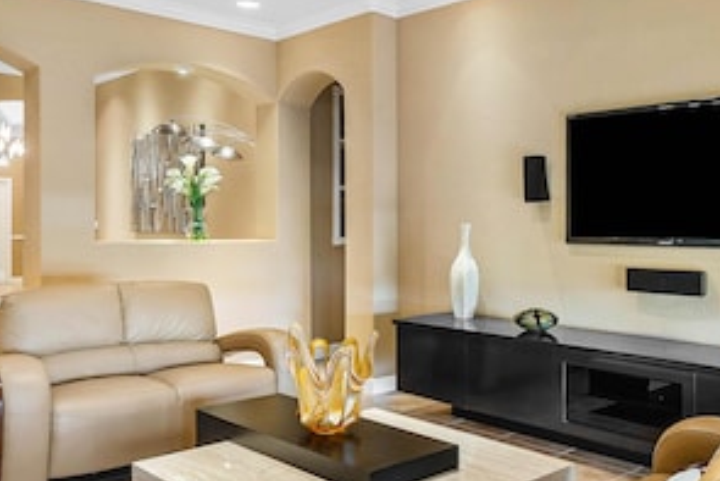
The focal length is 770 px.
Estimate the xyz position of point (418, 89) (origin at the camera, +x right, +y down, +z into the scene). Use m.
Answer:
(0.43, -1.05, 5.34)

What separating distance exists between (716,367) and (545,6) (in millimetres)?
2386

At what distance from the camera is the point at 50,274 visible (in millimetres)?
5359

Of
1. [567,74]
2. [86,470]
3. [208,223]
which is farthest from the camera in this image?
[208,223]

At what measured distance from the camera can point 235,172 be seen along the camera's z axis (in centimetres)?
771

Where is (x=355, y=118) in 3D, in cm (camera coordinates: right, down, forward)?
(-1, -87, 555)

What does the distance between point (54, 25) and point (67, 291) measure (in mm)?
2021

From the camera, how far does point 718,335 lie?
12.0 ft

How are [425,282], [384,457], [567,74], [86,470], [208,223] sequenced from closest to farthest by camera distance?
[384,457], [86,470], [567,74], [425,282], [208,223]

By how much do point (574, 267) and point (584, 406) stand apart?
0.87m

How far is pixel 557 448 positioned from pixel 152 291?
7.76 ft

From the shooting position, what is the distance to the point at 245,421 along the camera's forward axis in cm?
299

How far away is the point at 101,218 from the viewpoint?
803 cm

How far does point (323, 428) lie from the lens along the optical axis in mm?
2779

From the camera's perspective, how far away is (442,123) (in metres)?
5.16

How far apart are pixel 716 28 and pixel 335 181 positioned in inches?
152

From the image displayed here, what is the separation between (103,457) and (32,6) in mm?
3028

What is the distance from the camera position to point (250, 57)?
6214 millimetres

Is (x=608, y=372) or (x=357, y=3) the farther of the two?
(x=357, y=3)

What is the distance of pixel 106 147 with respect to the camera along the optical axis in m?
8.13

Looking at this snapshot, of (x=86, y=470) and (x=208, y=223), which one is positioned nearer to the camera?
(x=86, y=470)

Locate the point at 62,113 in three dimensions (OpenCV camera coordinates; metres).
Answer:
(-1.90, -0.83, 5.35)

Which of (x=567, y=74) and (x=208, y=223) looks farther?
(x=208, y=223)
